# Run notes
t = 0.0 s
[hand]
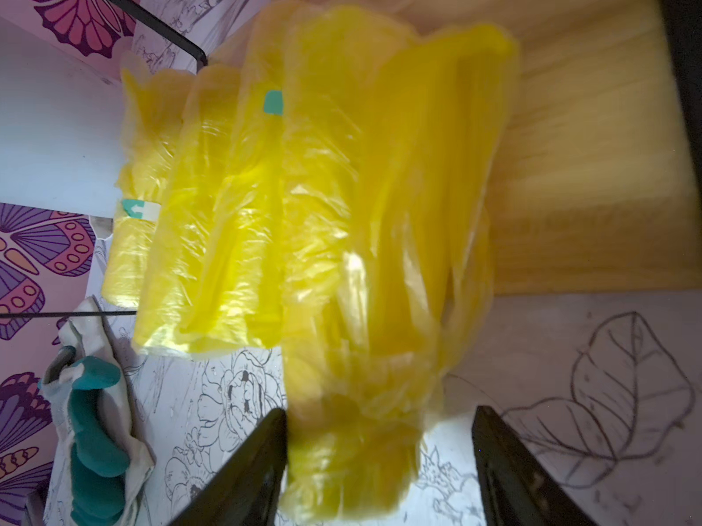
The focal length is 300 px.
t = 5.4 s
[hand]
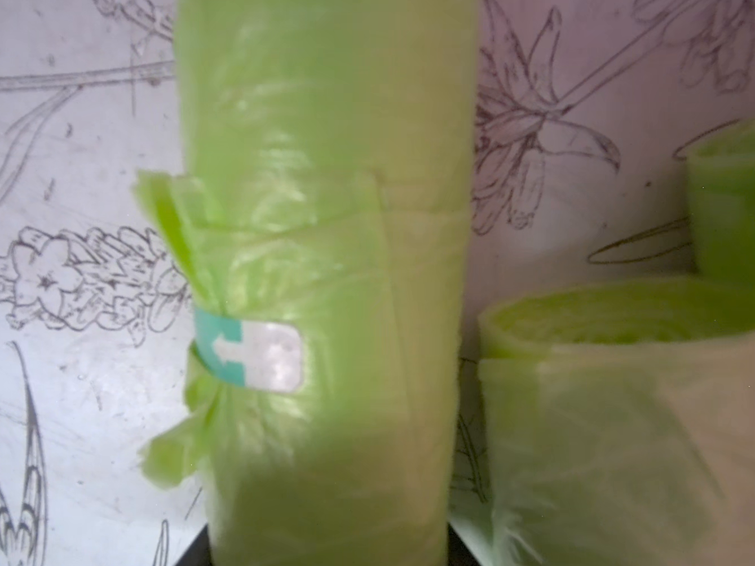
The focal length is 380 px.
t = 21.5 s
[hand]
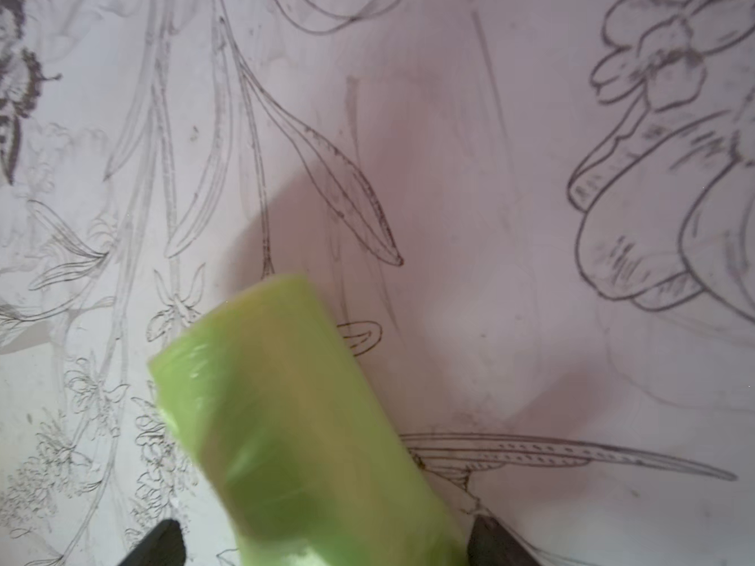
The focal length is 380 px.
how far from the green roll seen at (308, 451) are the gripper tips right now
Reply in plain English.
I'd put it at 0.9 in.
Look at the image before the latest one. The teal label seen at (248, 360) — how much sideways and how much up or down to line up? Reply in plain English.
Translate 0.5 in left and 2.2 in up.
